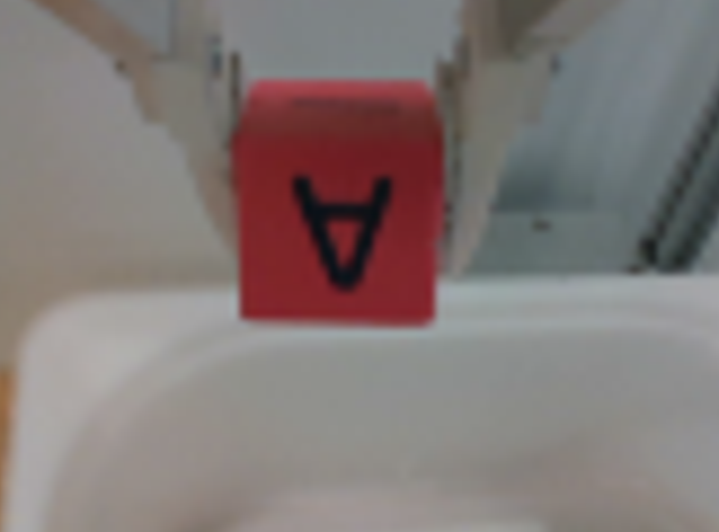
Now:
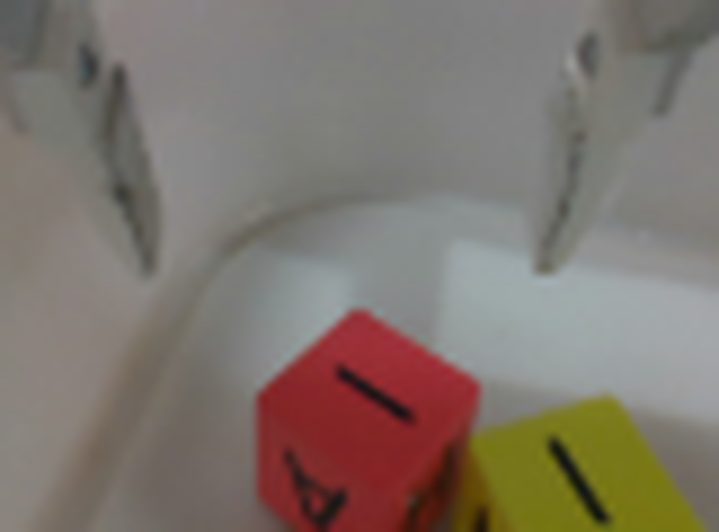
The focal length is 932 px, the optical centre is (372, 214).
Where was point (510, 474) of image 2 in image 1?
out of view
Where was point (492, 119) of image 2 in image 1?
[320, 447]
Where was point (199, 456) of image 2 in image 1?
out of view
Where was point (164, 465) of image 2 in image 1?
out of view
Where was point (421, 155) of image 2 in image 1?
[268, 483]
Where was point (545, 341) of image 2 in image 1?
out of view
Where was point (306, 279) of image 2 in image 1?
out of view
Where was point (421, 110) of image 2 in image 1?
[266, 457]
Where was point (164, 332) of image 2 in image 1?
out of view
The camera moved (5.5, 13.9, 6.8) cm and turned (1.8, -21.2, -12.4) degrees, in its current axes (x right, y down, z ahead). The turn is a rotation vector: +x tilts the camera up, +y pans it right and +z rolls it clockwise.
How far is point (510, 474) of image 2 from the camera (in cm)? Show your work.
Same point in image 1: out of view, so can't triangulate
Depth by eye: about 18.5 cm
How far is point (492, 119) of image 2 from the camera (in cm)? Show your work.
Same point in image 1: (320, 447)
Lens distortion: small
Without the rotation = (320, 447) rotated by (-1.8, 21.2, 12.4) degrees = (617, 509)
Shift in y = 509 - 119 = 390 px
Pixels from centre = 509 - 214 = 295 px
Depth = (focal length * move down - pixels from centre * move ahead) / shift = (932 * 13.9 - 295 * 6.8) / 390 = (12954.8 - 2006) / 390 = 10948.8 / 390 = 28.1 cm
